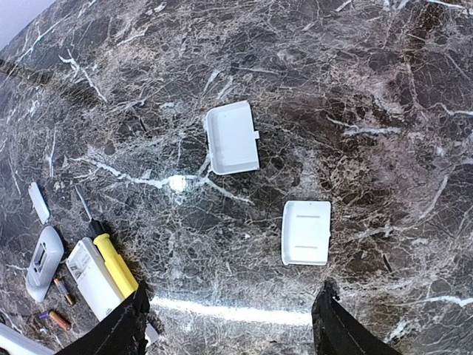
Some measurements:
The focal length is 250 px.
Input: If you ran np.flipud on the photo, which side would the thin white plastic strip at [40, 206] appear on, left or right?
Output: Left.
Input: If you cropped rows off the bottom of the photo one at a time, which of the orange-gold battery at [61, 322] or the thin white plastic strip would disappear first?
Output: The orange-gold battery.
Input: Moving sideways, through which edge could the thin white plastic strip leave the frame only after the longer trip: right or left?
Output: Right.
